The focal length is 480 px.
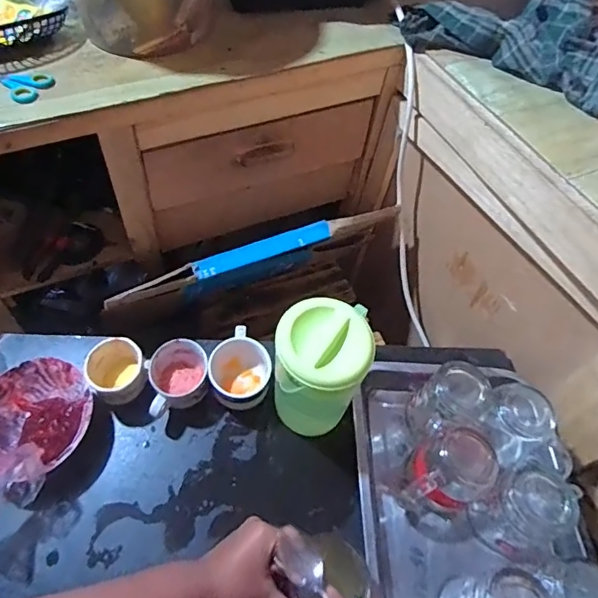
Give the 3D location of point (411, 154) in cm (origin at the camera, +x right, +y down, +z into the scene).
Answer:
(19.2, -25.7, 82.8)

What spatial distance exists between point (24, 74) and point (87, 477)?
57.7cm

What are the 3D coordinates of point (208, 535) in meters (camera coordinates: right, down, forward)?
(-0.117, 0.286, 0.643)

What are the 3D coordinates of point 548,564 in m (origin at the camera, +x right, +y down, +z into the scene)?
(0.248, 0.260, 0.571)

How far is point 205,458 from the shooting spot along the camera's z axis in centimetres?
68.7

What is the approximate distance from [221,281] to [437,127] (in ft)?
1.48

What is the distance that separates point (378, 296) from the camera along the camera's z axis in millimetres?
1143

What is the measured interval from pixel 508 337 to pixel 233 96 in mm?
571

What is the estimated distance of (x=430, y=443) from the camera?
642 millimetres

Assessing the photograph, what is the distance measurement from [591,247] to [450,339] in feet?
1.23

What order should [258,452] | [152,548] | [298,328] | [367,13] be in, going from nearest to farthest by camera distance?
1. [298,328]
2. [152,548]
3. [258,452]
4. [367,13]

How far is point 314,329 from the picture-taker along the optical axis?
566 mm

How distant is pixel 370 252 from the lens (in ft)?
3.65

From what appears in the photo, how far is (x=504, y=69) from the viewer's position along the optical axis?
2.280 ft

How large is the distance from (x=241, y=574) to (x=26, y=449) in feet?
0.99

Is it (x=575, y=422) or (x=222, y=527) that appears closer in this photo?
(x=222, y=527)

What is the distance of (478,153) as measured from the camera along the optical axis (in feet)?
2.24

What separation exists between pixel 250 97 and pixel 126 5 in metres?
0.23

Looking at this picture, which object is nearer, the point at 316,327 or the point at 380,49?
the point at 316,327

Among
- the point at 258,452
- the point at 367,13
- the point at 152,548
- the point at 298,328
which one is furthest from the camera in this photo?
the point at 367,13

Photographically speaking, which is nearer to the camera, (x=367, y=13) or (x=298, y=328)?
(x=298, y=328)

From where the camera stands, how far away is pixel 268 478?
68.1cm

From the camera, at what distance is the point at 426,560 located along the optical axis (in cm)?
66.0
